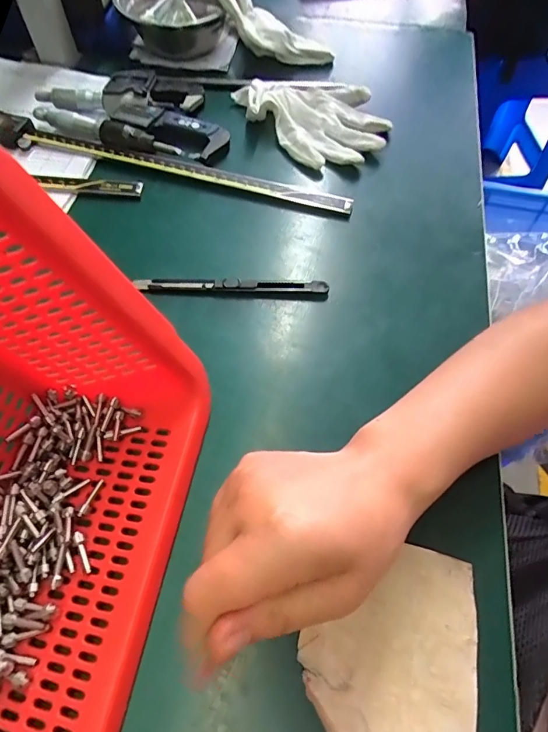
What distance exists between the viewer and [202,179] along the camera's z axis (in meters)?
0.389

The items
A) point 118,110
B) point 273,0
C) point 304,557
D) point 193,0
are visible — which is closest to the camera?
point 304,557

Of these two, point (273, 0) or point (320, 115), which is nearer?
point (320, 115)

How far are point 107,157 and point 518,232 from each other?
620mm

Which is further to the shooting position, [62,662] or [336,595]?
[62,662]

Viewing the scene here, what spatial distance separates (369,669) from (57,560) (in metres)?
0.172

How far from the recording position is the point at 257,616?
0.164m

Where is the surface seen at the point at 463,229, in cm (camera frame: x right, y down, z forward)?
(16.0, -11.6, 37.3)

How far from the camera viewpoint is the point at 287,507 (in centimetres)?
17.4

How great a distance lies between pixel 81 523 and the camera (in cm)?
25.4

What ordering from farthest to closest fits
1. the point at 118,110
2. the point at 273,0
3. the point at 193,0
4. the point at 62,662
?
the point at 273,0
the point at 193,0
the point at 118,110
the point at 62,662

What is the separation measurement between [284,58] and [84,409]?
0.404 meters

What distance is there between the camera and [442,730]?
0.687ft

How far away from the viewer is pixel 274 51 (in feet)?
1.454

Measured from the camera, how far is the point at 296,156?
40.4cm

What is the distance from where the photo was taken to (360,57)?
547 mm

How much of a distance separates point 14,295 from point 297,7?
52.0 centimetres

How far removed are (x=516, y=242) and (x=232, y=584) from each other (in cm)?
72.7

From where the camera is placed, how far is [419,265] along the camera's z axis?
35.1 cm

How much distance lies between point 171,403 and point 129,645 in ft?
0.427

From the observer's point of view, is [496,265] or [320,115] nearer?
[320,115]

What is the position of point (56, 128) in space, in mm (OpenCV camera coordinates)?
(-202, -221, 411)

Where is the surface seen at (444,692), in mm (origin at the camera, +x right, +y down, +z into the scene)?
(84, 159, 216)
